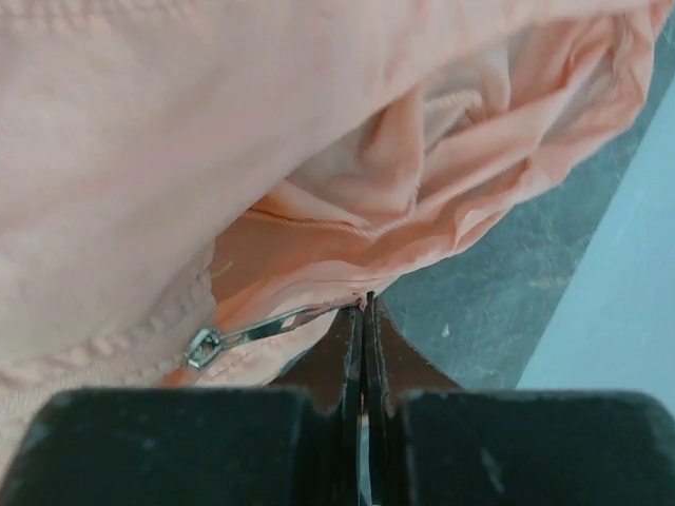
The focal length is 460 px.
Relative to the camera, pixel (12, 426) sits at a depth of 13.8cm.
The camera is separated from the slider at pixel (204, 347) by 16.7cm.
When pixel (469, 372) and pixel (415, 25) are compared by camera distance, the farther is pixel (469, 372).
